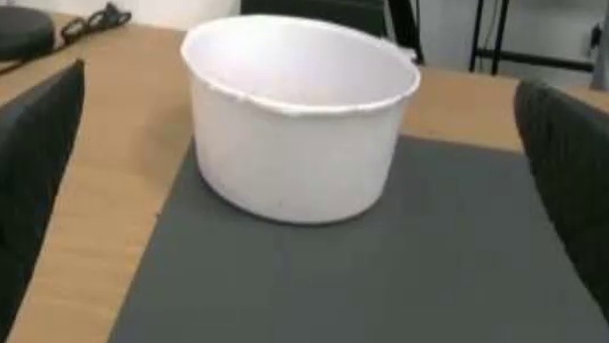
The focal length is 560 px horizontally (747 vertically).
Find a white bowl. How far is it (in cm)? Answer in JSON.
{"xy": [298, 114], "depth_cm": 43.8}
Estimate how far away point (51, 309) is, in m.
0.392
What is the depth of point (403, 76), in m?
0.549
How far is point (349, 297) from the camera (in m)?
0.419
